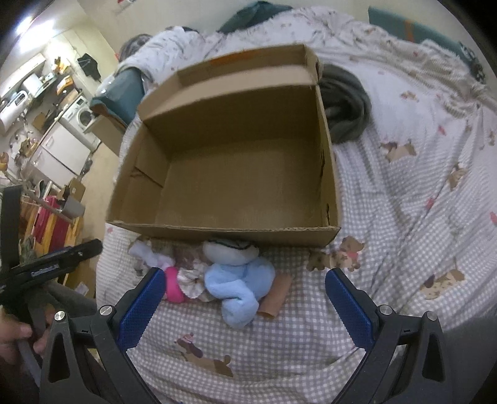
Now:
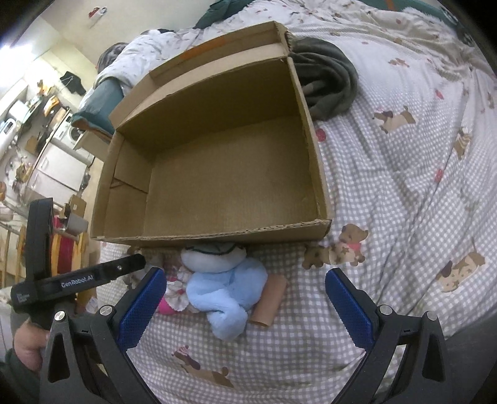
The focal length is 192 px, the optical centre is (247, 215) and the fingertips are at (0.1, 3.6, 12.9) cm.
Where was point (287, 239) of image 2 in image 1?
[294, 243]
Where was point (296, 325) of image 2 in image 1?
[299, 318]
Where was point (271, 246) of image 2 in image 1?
[280, 248]
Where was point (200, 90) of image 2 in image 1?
[228, 100]
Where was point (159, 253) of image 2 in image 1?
[171, 245]
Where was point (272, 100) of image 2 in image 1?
[294, 120]
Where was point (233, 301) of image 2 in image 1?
[249, 290]
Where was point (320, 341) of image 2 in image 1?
[318, 334]
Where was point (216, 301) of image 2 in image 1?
[236, 289]
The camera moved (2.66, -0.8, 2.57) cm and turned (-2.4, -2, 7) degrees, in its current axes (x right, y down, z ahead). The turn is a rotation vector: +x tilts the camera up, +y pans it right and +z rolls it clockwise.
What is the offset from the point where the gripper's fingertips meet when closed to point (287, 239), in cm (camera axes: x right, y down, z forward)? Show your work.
In image 1: (294, 243)
Lens distortion: too large to triangulate
Depth ≈ 16.7 cm
Right of the camera = (x - centre x) · depth / focal length = (287 - 247) · 16.7 / 192 = 3.5 cm
Down from the camera = (y - centre y) · depth / focal length = (239 - 215) · 16.7 / 192 = 2.1 cm
Offset = (right, down, depth) - fingertips = (3.5, 2.1, 16.7) - (0.1, 3.6, 12.9) = (3.4, -1.5, 3.8) cm
Between the fingers? no
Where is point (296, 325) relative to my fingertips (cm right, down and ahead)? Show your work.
In image 1: (299, 318)
Lens distortion: too large to triangulate
Depth ≈ 14.7 cm
Right of the camera ≈ 4.5 cm
Down from the camera ≈ 9.9 cm
Offset = (right, down, depth) - fingertips = (4.5, 9.9, 14.7) - (0.1, 3.6, 12.9) = (4.4, 6.3, 1.8) cm
Between the fingers? no
